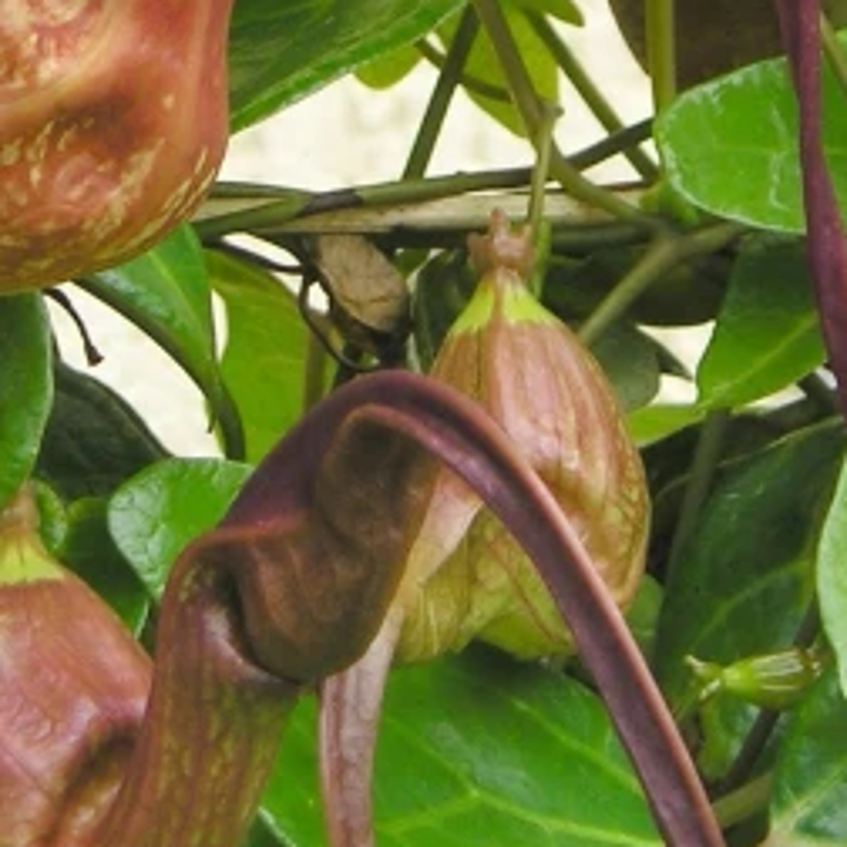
From where the picture was taken, pixel (x=25, y=677) is about 33.6 centimeters away.
The depth at the flower bud near (x=552, y=448) is 35.6 centimeters.
The distance between the lens and pixel (x=62, y=142) is 31.6 centimeters.
From the viewpoint of this photo, pixel (x=317, y=599) is 30.4 centimeters away.
Pixel (x=5, y=327) sits 35.5 centimeters from the camera.
